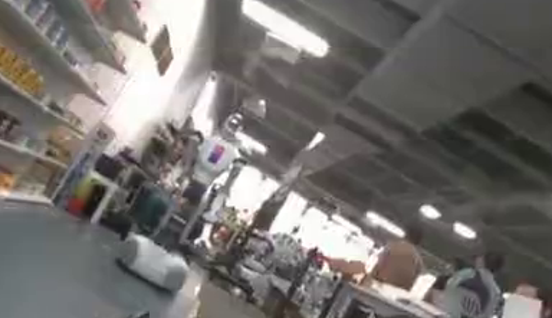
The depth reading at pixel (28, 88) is 3.15 m.
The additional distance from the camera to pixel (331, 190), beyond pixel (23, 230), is 5.72 m.
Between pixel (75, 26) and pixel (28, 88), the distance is 0.75 m.
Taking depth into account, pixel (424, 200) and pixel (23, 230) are 7.43 m apart.
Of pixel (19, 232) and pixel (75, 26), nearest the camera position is pixel (19, 232).
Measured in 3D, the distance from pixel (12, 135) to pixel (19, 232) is 0.76 m.
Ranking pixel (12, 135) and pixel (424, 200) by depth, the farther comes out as pixel (424, 200).
